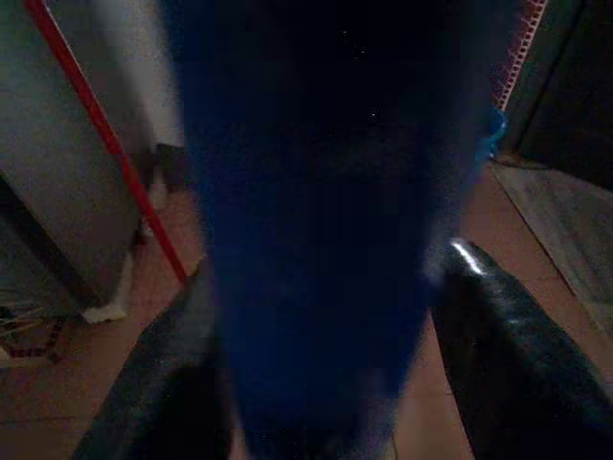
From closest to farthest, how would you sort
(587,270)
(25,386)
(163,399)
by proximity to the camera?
(163,399) < (25,386) < (587,270)

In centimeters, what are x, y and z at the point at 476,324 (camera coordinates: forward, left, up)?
(6.9, -3.0, -1.7)

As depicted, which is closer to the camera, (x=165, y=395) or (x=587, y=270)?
(x=165, y=395)

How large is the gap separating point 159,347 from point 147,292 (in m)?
1.07

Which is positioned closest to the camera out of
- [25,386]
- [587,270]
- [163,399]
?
[163,399]

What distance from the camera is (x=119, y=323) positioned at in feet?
3.23

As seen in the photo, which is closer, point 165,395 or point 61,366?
point 165,395

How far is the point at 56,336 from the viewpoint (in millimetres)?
941

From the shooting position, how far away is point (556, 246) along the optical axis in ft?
3.73

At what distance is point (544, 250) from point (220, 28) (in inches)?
51.41

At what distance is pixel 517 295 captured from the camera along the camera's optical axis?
0.07 metres

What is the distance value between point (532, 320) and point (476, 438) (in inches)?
0.91

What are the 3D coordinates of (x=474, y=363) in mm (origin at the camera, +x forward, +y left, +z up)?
(68, -29, -23)

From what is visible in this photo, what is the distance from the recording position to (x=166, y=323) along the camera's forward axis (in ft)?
0.22

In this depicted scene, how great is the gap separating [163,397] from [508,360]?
5.2 centimetres

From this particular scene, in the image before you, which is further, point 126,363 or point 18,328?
point 18,328

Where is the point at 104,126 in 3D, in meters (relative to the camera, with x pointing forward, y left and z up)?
(0.591, 0.311, 0.159)

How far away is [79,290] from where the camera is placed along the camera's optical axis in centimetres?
86.9

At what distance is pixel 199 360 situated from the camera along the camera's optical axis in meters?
0.06

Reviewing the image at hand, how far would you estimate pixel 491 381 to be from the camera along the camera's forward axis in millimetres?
64

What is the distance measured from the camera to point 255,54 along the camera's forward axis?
0.04m

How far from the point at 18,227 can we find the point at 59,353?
0.38 m

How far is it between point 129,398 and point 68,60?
24.16 inches
